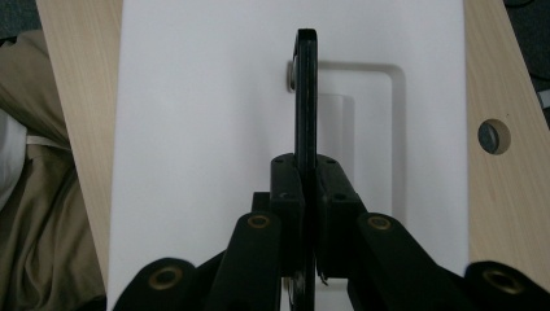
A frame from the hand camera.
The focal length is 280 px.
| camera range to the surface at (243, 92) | 5.7 in |
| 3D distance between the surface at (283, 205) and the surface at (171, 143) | 3.5 in |
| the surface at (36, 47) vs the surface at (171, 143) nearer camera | The surface at (171, 143) |
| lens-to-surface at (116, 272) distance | 5.6 in |
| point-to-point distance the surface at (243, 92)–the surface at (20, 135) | 15.5 in |
